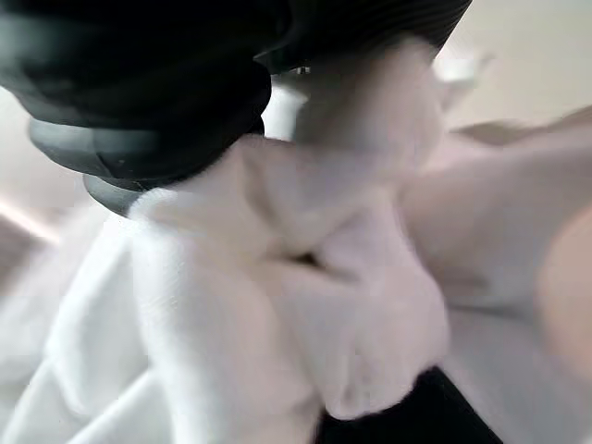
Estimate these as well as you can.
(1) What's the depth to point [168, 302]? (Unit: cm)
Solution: Roughly 6.2 centimeters from the viewpoint.
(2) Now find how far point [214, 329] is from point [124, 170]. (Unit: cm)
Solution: They're about 3.9 centimeters apart.
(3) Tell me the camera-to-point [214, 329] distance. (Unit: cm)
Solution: Depth: 6.2 centimeters.
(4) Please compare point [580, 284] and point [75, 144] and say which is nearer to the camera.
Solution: Should be point [75, 144].
